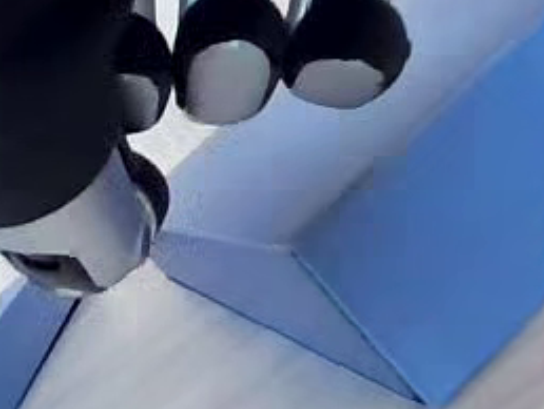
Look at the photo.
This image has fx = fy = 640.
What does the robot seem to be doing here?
Reaching toward a blue object
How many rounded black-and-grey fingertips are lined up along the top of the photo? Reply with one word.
Three
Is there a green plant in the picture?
No, there is no plant in view.
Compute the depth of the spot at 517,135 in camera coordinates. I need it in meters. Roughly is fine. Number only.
0.14
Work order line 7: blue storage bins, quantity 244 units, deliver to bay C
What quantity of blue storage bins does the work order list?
244 units
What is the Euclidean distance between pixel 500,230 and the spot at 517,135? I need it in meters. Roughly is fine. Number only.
0.02
